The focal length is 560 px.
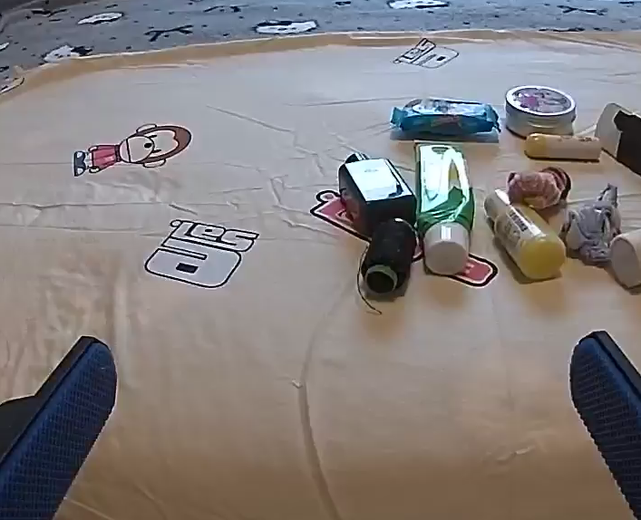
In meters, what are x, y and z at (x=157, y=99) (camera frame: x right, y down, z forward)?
(-0.192, -0.183, 0.612)

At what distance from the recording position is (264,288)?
0.345 metres

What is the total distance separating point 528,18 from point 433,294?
0.627m

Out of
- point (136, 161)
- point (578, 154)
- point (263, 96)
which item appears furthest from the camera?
point (263, 96)

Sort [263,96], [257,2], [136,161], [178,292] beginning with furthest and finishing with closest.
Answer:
[257,2], [263,96], [136,161], [178,292]

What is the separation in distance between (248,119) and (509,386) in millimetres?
388

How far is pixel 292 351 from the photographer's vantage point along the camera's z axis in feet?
1.000

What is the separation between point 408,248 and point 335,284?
0.162ft

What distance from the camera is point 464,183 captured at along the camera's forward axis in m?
0.400

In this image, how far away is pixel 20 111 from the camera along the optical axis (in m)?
0.622

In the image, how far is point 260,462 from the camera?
26.2cm

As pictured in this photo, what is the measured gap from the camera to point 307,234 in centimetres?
38.6

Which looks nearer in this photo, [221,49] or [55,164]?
[55,164]

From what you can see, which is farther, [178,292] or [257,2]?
[257,2]

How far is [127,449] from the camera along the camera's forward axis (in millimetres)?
268

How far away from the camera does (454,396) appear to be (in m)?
0.273

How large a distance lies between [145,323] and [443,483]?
0.193m

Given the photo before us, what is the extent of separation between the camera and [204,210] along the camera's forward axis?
421 millimetres

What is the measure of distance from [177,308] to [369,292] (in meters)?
0.118

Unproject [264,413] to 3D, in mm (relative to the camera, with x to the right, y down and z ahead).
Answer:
(-29, 79, 278)

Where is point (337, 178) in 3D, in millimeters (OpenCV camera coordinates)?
(14, -66, 446)

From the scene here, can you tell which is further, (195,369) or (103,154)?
(103,154)

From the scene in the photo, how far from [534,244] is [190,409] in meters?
0.219
